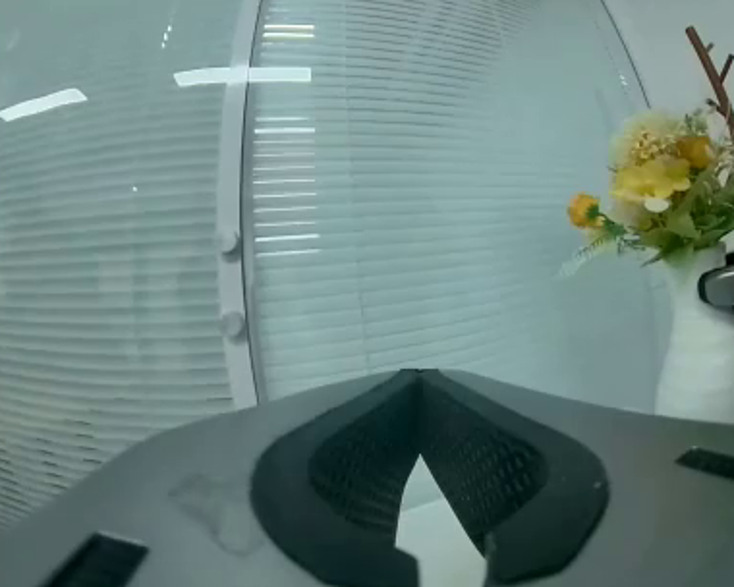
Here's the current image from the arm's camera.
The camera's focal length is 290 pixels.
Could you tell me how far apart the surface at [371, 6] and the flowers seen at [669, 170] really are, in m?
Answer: ~0.547 meters
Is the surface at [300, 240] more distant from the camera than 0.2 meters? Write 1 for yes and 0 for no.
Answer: 1
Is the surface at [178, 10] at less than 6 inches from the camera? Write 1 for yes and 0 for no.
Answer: 0
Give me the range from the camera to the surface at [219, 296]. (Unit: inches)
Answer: ~14.7 inches
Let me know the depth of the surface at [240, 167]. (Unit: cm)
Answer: ~36.4 centimeters
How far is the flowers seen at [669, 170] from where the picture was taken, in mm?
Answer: ~127 millimeters
